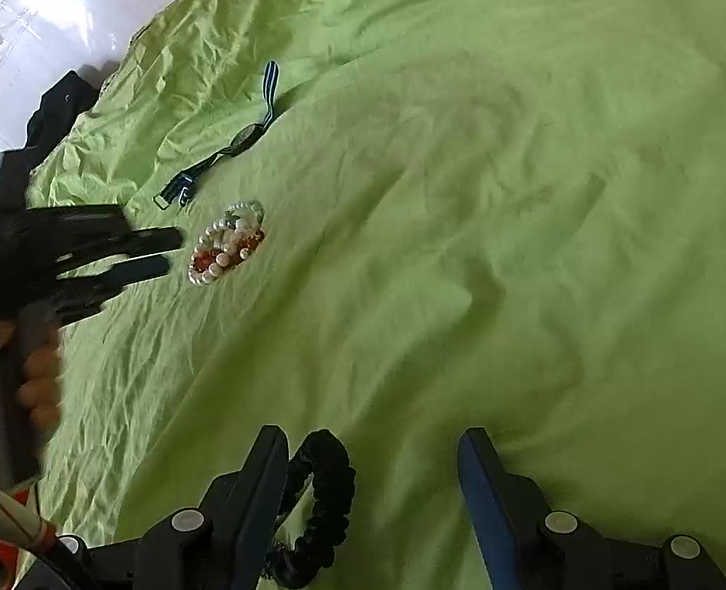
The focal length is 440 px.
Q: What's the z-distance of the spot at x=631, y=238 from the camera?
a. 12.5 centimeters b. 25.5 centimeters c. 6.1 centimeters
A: a. 12.5 centimeters
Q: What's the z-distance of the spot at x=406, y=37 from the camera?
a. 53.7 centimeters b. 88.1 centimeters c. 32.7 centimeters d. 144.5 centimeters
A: c. 32.7 centimeters
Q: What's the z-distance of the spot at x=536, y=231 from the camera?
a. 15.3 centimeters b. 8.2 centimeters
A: a. 15.3 centimeters
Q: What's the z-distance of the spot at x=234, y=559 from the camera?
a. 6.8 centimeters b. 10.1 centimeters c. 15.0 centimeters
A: a. 6.8 centimeters
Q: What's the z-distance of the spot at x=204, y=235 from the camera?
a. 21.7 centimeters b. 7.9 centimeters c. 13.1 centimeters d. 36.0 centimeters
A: d. 36.0 centimeters
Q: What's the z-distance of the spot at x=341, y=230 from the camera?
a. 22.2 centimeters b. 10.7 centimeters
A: a. 22.2 centimeters
